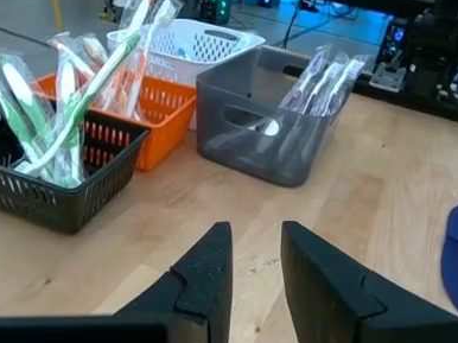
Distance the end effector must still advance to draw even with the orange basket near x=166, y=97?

~0.337m

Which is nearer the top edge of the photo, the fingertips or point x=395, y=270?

the fingertips

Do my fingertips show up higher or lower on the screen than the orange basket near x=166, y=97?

lower

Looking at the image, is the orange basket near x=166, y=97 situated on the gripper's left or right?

left

